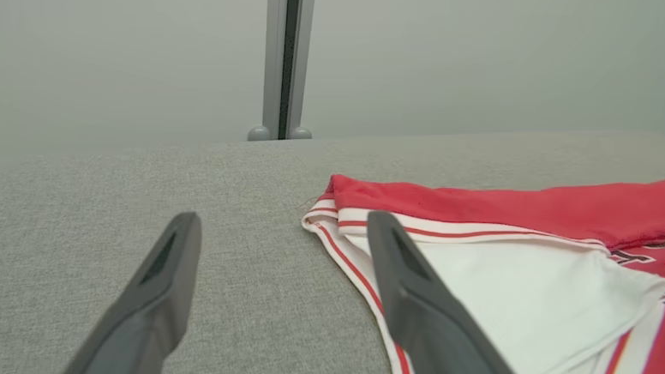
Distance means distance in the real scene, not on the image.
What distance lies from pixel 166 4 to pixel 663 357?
2.139 ft

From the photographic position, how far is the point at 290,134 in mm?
768

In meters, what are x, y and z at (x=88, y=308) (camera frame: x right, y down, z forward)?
(-0.123, 0.061, 0.199)

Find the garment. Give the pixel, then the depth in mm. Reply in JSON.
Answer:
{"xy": [517, 295], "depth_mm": 247}

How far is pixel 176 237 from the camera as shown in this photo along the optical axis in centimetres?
9.0

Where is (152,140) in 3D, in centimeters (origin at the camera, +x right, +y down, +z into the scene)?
(-30.7, -7.9, 68.7)

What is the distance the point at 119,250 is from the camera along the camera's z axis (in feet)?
0.779

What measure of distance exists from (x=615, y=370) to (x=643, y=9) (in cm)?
88.7

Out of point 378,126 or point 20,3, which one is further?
point 378,126

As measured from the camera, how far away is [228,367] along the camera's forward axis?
184mm

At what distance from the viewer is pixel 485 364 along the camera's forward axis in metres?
0.066

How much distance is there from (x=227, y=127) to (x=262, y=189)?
0.437 meters

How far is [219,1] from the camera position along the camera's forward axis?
0.611 meters

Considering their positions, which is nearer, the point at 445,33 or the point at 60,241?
the point at 60,241

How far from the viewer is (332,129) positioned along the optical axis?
0.786m

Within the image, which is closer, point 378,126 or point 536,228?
point 536,228

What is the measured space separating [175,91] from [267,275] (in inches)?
20.37

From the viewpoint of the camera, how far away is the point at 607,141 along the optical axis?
0.526 meters
